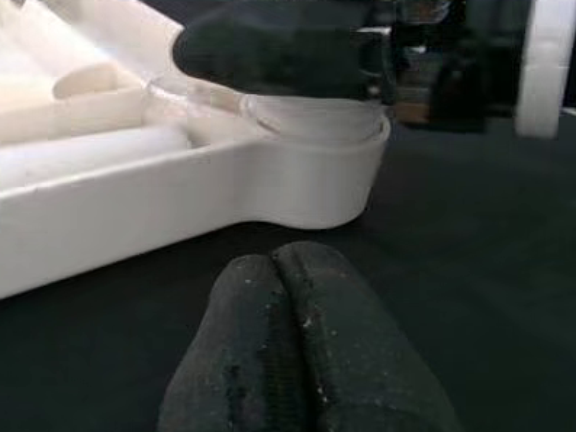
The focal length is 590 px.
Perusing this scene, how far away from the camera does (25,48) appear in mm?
322

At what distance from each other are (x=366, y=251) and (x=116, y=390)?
0.366 feet

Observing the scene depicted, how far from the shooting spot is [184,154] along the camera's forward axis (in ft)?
0.627

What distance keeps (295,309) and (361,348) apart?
1.1 centimetres

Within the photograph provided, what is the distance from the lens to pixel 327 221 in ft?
0.781

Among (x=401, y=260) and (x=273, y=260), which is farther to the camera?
(x=401, y=260)

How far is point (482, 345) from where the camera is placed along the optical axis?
8.03 inches

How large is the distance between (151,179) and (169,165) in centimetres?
1.0

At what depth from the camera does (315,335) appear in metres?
0.069

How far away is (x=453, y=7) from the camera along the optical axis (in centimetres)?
15.3

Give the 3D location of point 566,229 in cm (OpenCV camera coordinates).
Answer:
(12.4, 0.6, 27.6)

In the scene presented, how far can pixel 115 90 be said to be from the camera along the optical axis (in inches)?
9.21

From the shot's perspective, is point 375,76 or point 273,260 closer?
point 273,260

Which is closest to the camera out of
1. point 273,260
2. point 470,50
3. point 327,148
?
point 273,260

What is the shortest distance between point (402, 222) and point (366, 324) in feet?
0.627

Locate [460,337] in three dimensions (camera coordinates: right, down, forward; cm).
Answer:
(5.8, 4.1, 20.5)

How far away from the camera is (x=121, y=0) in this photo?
1.033 feet
